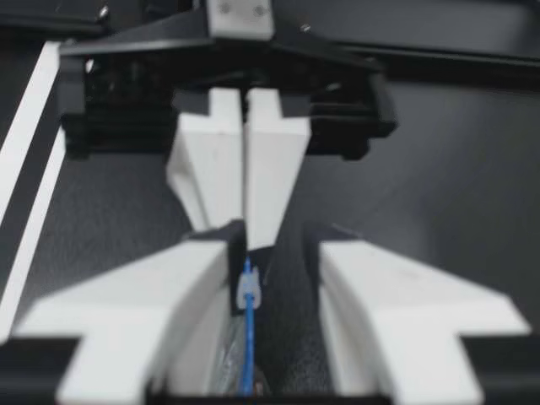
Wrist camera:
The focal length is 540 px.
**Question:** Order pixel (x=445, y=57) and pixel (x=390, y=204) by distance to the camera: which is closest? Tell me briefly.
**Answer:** Pixel (x=390, y=204), it seems.

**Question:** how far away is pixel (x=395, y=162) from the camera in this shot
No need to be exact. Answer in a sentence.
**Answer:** Pixel (x=395, y=162) sits about 0.45 meters away.

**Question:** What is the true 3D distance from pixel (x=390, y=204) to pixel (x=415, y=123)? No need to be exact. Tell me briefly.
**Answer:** 0.11 meters

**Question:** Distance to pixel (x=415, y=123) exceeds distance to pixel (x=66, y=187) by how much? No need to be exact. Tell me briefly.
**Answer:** 0.09 meters more distance.

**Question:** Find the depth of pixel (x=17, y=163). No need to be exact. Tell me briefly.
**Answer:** Roughly 0.41 meters.

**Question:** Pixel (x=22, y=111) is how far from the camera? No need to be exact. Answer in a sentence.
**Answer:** The depth is 0.45 meters.

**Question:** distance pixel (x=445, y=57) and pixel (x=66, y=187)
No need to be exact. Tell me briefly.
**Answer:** About 0.41 meters, straight-line.

